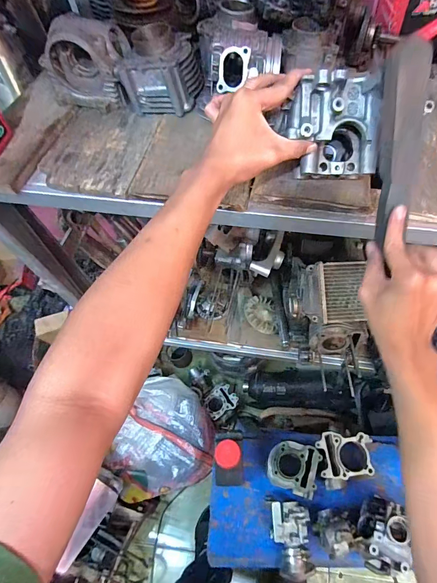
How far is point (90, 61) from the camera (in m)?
0.50
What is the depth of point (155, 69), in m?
0.51
